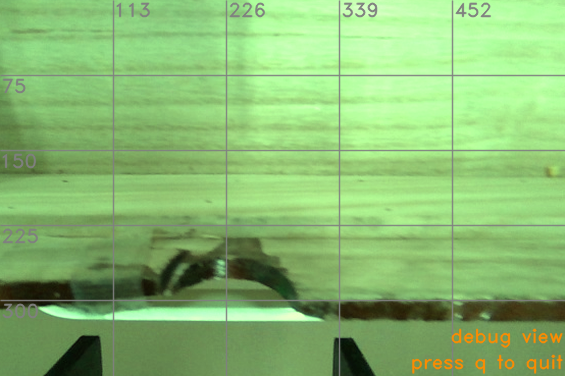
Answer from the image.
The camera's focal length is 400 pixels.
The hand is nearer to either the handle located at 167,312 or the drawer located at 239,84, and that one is the handle.
